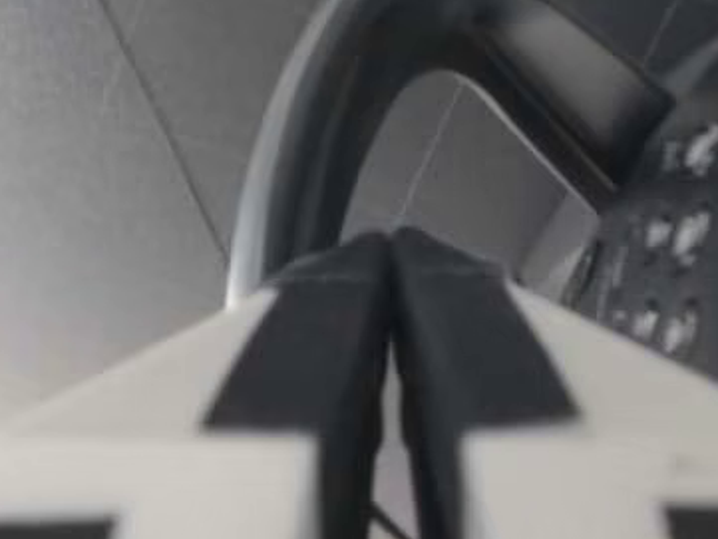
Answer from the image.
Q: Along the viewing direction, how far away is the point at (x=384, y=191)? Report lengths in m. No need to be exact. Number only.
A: 0.40
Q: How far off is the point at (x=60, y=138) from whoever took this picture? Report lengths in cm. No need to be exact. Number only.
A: 39
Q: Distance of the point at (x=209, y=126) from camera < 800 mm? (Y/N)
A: Y
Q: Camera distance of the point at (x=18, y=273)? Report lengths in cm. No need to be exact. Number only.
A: 41
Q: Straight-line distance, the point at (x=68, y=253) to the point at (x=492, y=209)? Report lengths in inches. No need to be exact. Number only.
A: 5
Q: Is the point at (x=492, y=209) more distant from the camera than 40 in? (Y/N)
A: N
